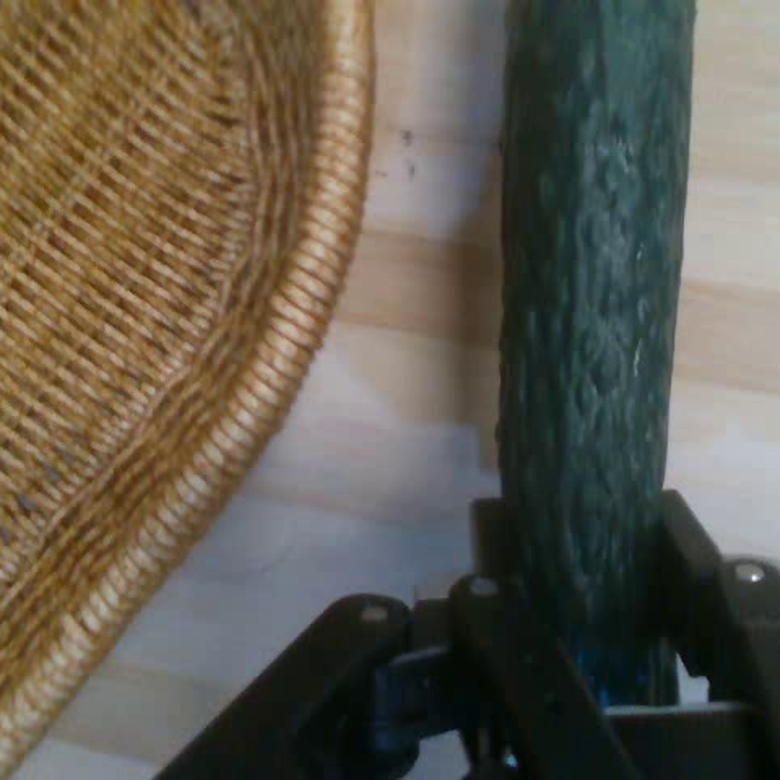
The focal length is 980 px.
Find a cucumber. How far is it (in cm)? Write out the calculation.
Pixel: (598, 69)
Edges: (502, 348), (672, 353)
Size in the image = √((672 - 502)² + (353 - 348)²) = 170 px
Actual size ≈ 2.8 cm
Depth = focal length × actual size / size in the image = 980 × 2.8 / 170 = 16.1 cm
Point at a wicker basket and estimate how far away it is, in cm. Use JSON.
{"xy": [121, 215], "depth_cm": 25.0}
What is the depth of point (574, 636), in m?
0.164
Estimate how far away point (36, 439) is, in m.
0.249
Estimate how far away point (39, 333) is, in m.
0.251
